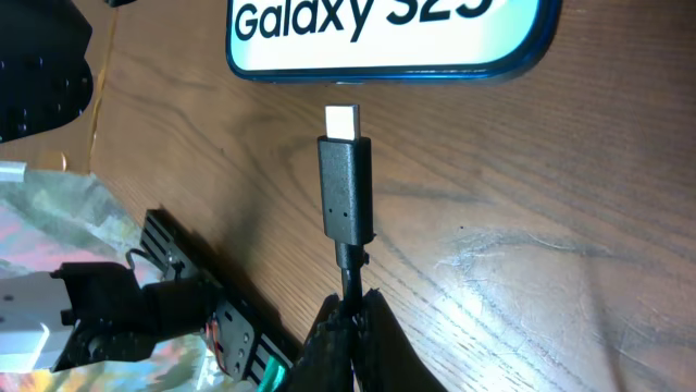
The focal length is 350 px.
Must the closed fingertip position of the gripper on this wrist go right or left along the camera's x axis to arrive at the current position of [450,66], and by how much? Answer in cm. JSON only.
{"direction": "right", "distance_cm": 1.8}

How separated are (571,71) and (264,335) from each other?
0.334 metres

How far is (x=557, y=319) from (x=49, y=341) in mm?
354

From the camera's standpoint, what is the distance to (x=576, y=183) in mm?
207

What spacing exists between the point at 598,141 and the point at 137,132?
65.2 centimetres

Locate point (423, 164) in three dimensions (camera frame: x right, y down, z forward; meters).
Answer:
(0.060, -0.023, 0.270)

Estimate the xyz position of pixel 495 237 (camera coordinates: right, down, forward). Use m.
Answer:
(0.101, 0.029, 0.235)

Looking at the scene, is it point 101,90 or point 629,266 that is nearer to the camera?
point 629,266

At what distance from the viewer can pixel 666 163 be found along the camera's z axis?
18.3cm

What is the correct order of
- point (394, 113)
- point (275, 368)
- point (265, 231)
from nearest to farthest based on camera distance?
point (394, 113) < point (275, 368) < point (265, 231)

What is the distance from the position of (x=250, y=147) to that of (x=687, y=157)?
0.364 meters

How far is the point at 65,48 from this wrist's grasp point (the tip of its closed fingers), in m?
0.178

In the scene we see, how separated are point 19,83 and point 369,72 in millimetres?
178

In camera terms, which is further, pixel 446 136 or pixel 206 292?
pixel 206 292

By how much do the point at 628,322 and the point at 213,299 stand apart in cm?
36.4

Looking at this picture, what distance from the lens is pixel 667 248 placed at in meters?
0.181

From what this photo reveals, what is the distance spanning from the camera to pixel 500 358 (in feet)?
0.751

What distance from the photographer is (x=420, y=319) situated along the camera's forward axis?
26.5cm

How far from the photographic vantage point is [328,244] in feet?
1.068

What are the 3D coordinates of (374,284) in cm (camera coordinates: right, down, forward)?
(2.5, 7.4, 29.2)

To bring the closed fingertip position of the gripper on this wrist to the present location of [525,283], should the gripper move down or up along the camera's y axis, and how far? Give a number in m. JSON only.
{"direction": "down", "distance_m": 0.021}

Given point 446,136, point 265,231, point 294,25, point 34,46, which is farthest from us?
point 265,231

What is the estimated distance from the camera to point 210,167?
0.456m

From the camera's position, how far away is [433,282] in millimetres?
260

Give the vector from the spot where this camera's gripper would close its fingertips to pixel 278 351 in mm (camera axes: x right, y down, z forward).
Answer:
(-63, 115, 242)

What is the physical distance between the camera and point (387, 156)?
29.0cm

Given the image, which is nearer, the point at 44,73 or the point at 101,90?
the point at 44,73
